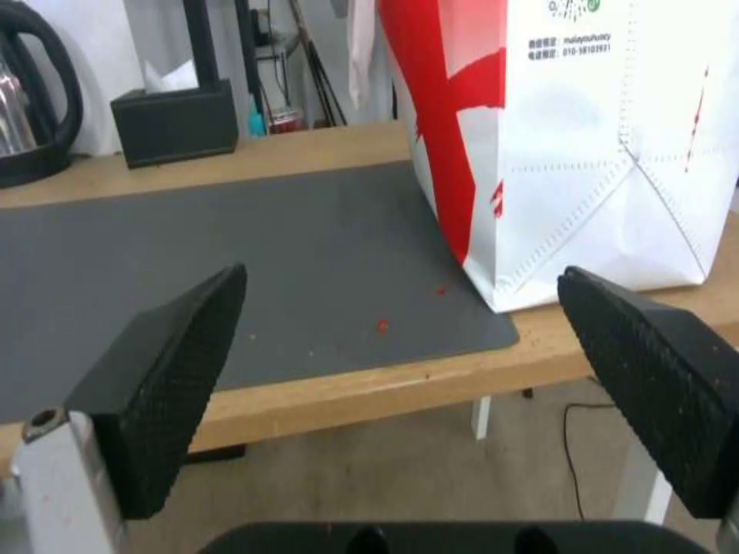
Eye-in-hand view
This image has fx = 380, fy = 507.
Q: What is the distance between the camera and the spot at x=188, y=396?
A: Around 0.087 m.
Q: I need the depth offset of the dark grey mat at x=230, y=231 relative to the spot at x=171, y=424, please.
A: Around 0.396 m.
Q: Estimate the distance between the camera and the takeout bag at x=586, y=153.
A: Around 0.280 m.
Q: Say how far the dark grey mat at x=230, y=231 is from the takeout bag at x=586, y=153.
A: Around 0.396 m.
Q: does the camera sit more than 0.5 m from the spot at x=600, y=65
Write 1 for yes and 0 for no.
A: 0
Q: Estimate the camera's range to the spot at x=232, y=505.
A: Around 1.072 m.
Q: What distance separates the spot at x=629, y=328 from the camera?
A: Around 0.092 m.
